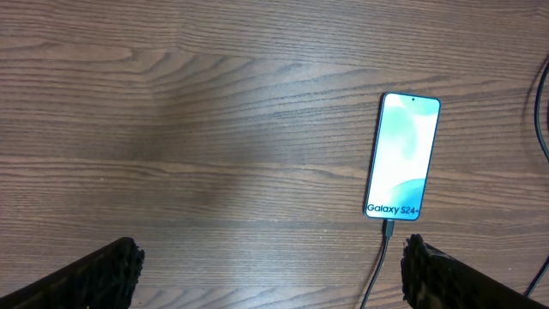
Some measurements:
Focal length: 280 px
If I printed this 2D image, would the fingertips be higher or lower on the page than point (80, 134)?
lower
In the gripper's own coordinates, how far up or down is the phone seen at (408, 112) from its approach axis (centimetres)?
down 2.9 centimetres
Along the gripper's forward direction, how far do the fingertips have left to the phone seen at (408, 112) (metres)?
0.255 metres
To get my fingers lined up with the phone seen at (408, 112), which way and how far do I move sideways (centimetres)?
right 16.2 centimetres
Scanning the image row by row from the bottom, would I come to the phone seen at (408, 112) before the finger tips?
no
